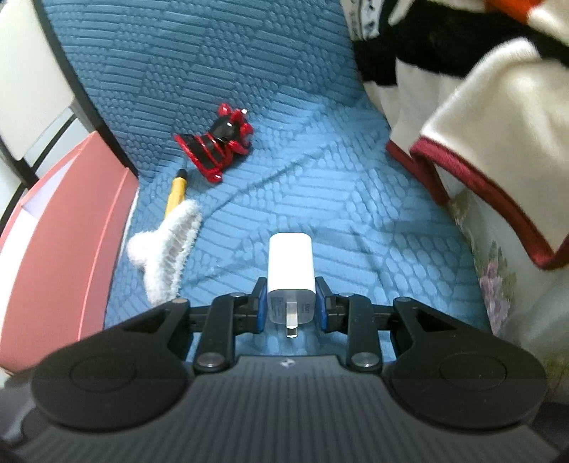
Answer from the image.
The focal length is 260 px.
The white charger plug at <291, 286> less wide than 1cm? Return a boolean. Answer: False
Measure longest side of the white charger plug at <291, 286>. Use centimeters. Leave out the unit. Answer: 5.6
